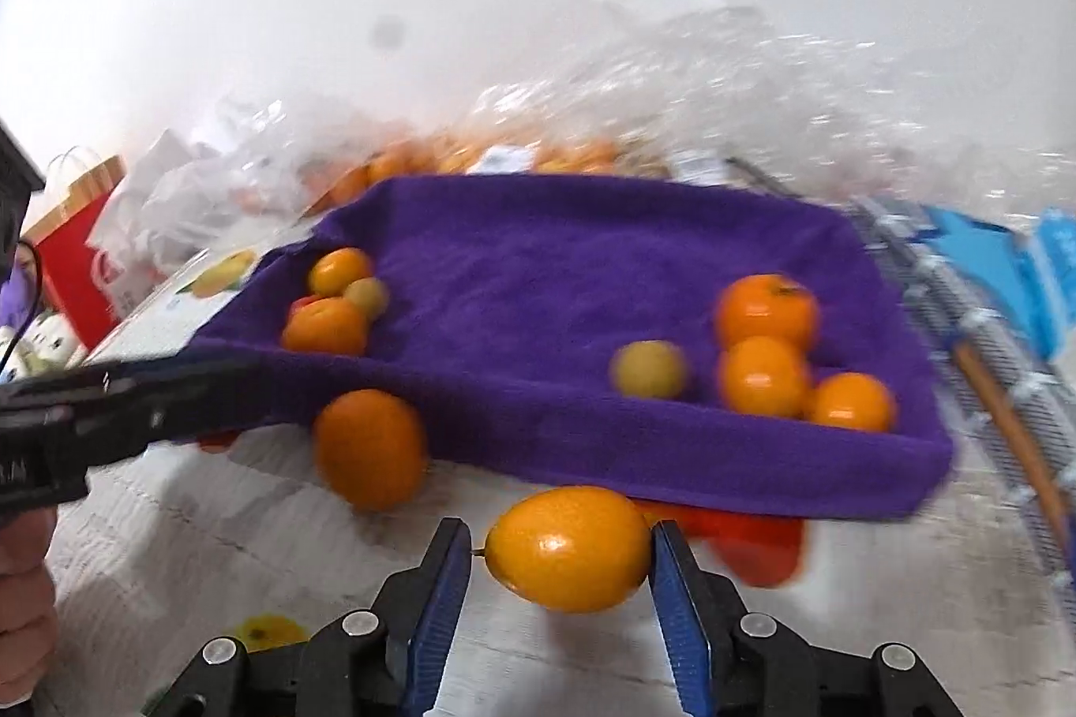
Would the left-right distance between the small yellow fruit near [644, 367] and the oval orange fruit near [368, 438] start shrinking if the small yellow fruit near [644, 367] rolled toward the right of the picture? -> no
If y coordinates were measured upward from the bottom edge of the photo, which of the oval orange fruit near [368, 438] or the oval yellow-orange fruit near [570, 549] would have the smaller y? -> the oval yellow-orange fruit
If a sideways scanning beam hits the small yellow fruit near [644, 367] after the oval orange fruit near [368, 438], is it travelling toward the right or left? -> right
